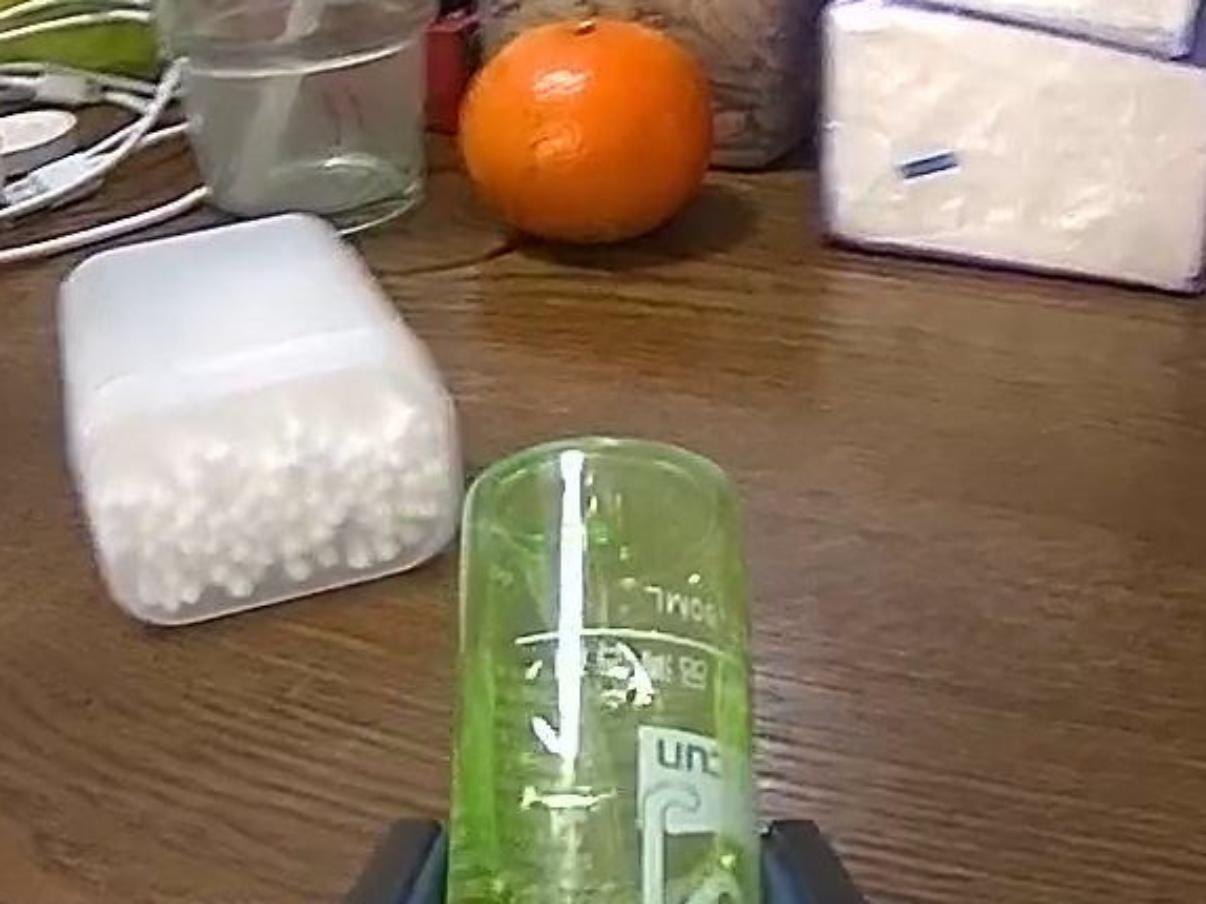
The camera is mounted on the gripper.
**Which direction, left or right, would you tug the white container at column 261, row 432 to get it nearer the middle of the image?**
right

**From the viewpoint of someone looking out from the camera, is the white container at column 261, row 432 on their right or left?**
left

